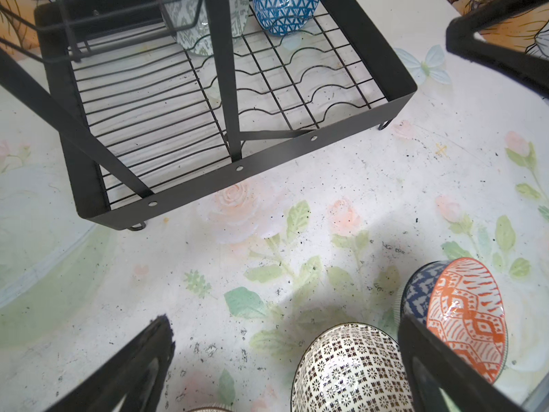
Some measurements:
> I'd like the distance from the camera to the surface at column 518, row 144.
approximately 360 mm
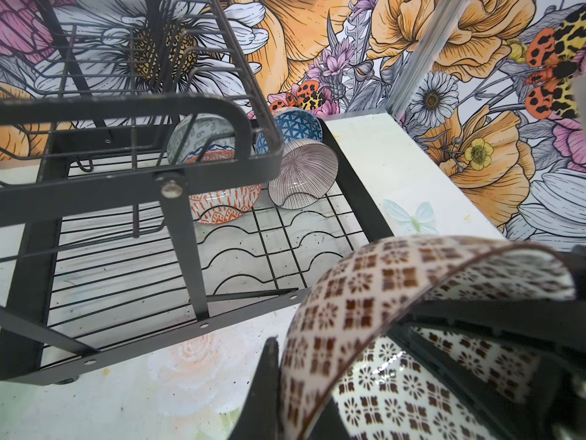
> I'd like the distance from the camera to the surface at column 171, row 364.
approximately 273 mm
